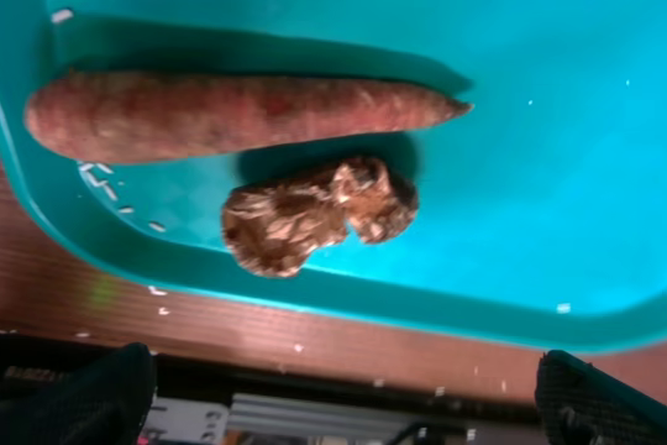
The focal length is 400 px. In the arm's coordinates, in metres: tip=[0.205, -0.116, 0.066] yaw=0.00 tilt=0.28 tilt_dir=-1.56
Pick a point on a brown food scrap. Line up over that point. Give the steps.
Brown food scrap: at (287, 215)
Going straight down, the gripper lands at: (345, 207)
Gap right in the image ≈ -0.020 m
Gap up in the image ≈ -0.001 m
Image right, in the arm's axes = (cos(yaw), sin(yaw)) = (cos(0.00), sin(0.00)) = (1.000, 0.000)
Image up, in the arm's axes = (-sin(yaw), cos(yaw)) = (0.000, 1.000)
Move = gap right * image right + gap up * image up = -0.020 * (1.000, 0.000) + (-0.001) * (0.000, 1.000) = (-0.020, -0.001) m
Goal = tip + move = (0.205, -0.116) + (-0.020, -0.001) = (0.185, -0.117) m
Length of the move = sqrt((-0.020)^2 + (-0.001)^2) = 0.02002 m
Lined up already (within 0.02 m)? 0.02002 >= 0.02, so no
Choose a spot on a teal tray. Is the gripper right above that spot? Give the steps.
Teal tray: at (563, 252)
Going straight down, the gripper lands at: (345, 207)
Gap right in the image ≈ 0.099 m
Gap up in the image ≈ -0.042 m
Image right, in the arm's axes = (cos(yaw), sin(yaw)) = (cos(0.00), sin(0.00)) = (1.000, 0.000)
Image up, in the arm's axes = (-sin(yaw), cos(yaw)) = (0.000, 1.000)
Move = gap right * image right + gap up * image up = 0.099 * (1.000, 0.000) + (-0.042) * (0.000, 1.000) = (0.099, -0.042) m
Goal = tip + move = (0.205, -0.116) + (0.099, -0.042) = (0.304, -0.158) m
Length of the move = sqrt(0.099^2 + (-0.042)^2) = 0.108 m
Lined up (within 0.02 m)? 0.108 >= 0.02, so no
